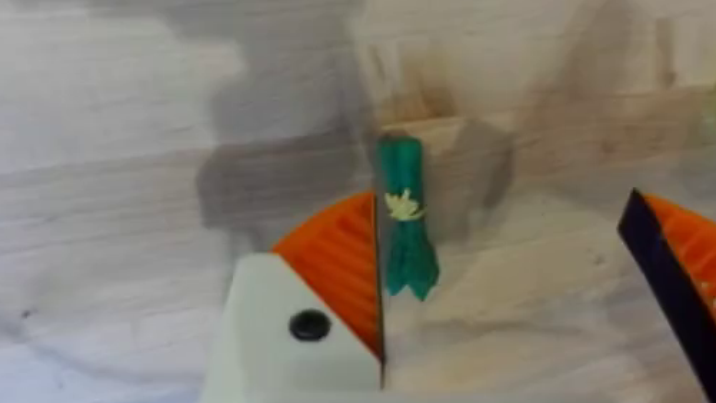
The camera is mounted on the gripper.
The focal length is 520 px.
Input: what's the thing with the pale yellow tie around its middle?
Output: small green tied bundle
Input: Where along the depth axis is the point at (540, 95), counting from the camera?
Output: 0.329 meters.
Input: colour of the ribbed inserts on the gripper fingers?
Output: orange
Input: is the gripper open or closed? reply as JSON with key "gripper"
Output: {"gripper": "open"}
